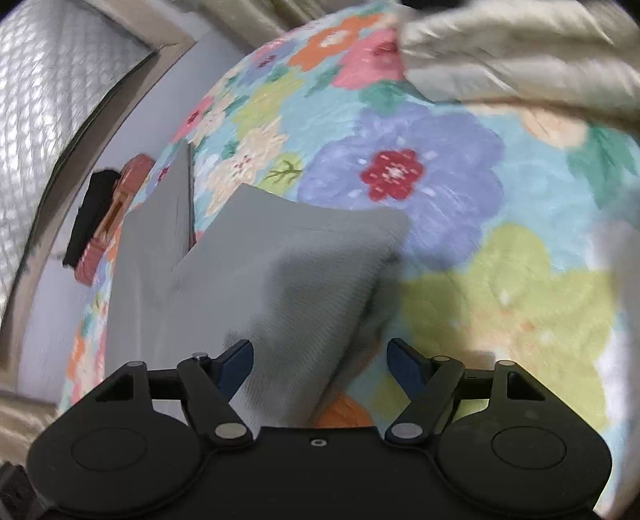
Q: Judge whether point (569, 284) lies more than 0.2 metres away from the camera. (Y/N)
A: N
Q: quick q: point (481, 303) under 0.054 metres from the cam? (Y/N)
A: N
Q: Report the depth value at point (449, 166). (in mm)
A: Approximately 164 millimetres
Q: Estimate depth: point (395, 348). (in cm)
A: Approximately 12.1 centimetres
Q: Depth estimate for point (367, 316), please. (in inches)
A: Approximately 6.1 inches
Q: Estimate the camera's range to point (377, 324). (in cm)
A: Approximately 15.5 centimetres
